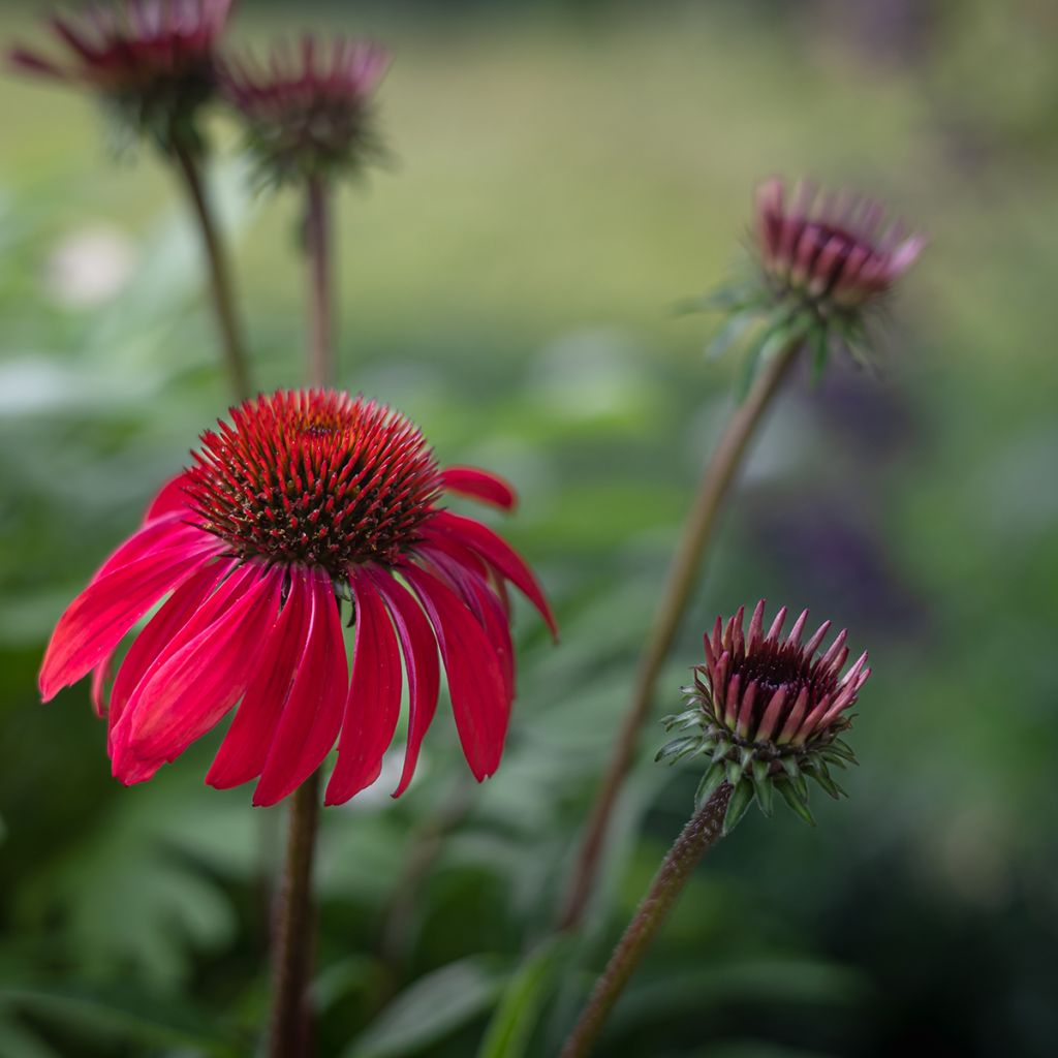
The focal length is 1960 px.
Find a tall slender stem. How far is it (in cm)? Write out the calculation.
Position in the image: (668, 618)
Edge pixels: (559, 927), (796, 343)
Size in the image = √((796 - 559)² + (927 - 343)²) = 630 px
Real size ≈ 11.4 cm
Distance = focal length × real size / size in the image = 1960 × 11.4 / 630 = 35.5 cm
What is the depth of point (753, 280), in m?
0.346
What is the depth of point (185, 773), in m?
0.462
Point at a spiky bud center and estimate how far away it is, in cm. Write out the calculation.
Position in the image: (314, 481)
Edge pixels: (187, 473), (439, 486)
Size in the image = √((439 - 187)² + (486 - 473)²) = 252 px
Real size ≈ 3.9 cm
Distance = focal length × real size / size in the image = 1960 × 3.9 / 252 = 30.3 cm
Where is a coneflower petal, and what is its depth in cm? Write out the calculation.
Position in the image: (309, 701)
Edge pixels: (279, 800), (328, 576)
Size in the image = √((328 - 279)² + (800 - 576)²) = 229 px
Real size ≈ 3.2 cm
Distance = focal length × real size / size in the image = 1960 × 3.2 / 229 = 27.4 cm
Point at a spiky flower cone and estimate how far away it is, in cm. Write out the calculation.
Position in the image: (768, 712)
Edge pixels: (723, 829), (806, 611)
Size in the image = √((806 - 723)² + (829 - 611)²) = 233 px
Real size ≈ 3.2 cm
Distance = focal length × real size / size in the image = 1960 × 3.2 / 233 = 26.9 cm
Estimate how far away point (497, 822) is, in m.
0.459
